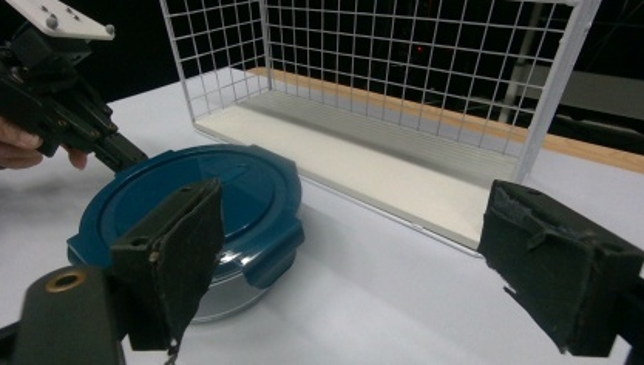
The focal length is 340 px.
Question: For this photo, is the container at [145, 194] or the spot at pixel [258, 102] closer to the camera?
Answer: the container at [145, 194]

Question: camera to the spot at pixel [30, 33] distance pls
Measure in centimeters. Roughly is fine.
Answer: 24 cm

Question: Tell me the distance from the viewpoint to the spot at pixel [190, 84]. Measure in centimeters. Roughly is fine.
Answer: 63 cm

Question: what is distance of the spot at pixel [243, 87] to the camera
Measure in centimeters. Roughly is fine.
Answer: 61 cm

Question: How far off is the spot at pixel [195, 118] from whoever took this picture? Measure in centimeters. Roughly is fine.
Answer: 48 cm

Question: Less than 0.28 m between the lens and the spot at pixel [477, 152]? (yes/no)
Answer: no

